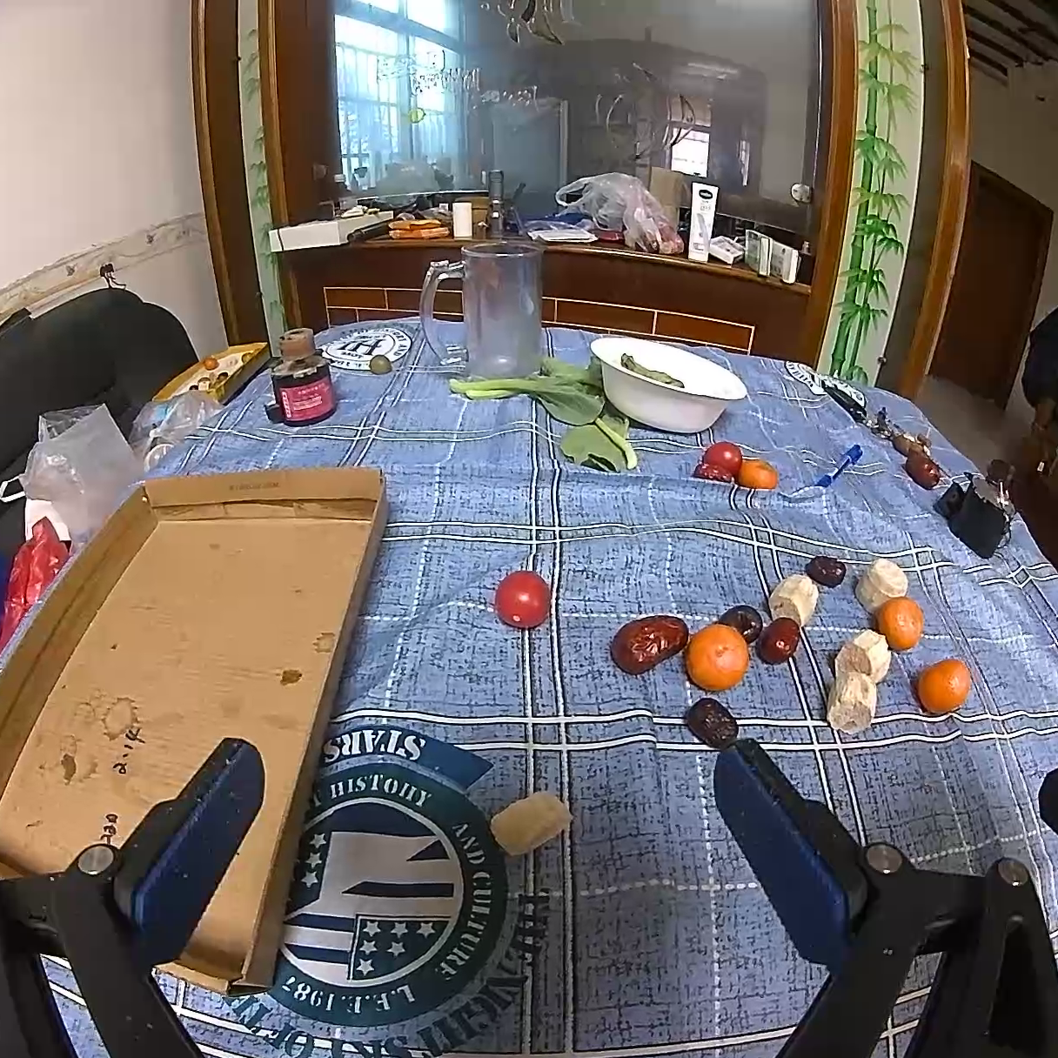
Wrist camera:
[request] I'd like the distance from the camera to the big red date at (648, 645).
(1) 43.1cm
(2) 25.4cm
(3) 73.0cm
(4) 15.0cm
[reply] 2
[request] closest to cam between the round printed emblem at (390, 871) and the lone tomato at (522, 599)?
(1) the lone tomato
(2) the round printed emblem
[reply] 2
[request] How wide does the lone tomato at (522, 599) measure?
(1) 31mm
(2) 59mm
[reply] 1
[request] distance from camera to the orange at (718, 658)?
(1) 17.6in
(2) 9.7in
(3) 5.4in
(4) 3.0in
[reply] 2
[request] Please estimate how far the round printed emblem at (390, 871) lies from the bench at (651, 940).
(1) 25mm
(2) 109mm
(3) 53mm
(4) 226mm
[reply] 2
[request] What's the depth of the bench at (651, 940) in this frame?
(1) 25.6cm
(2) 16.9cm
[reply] 2
